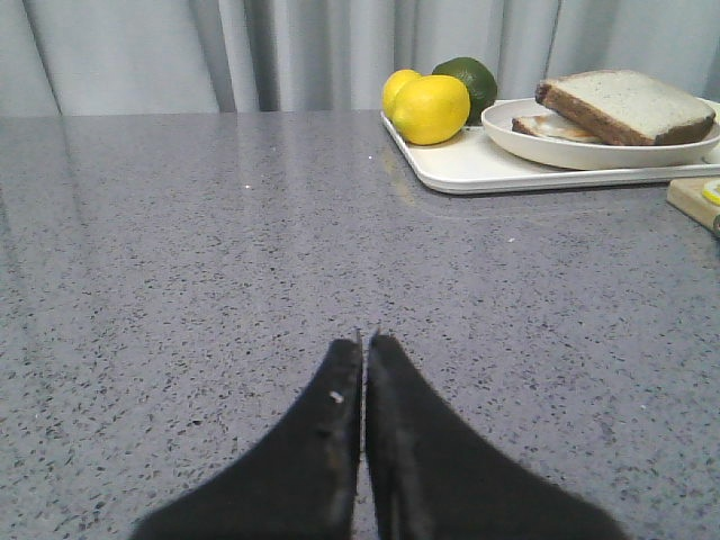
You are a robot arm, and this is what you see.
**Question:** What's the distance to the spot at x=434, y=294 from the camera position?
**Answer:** 282 mm from the camera.

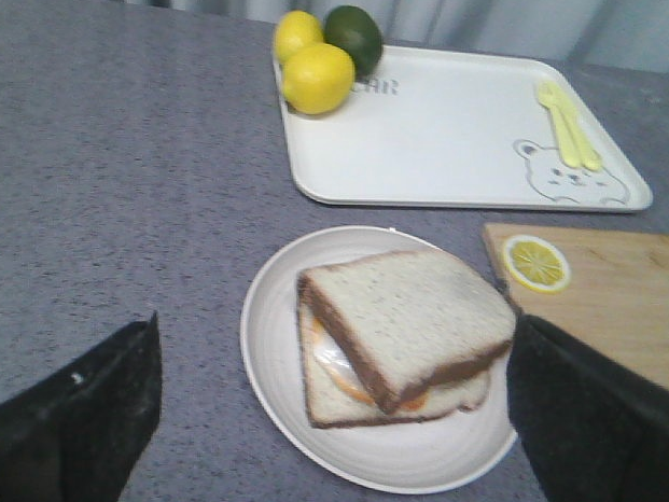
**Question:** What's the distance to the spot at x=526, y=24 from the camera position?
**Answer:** 731 mm from the camera.

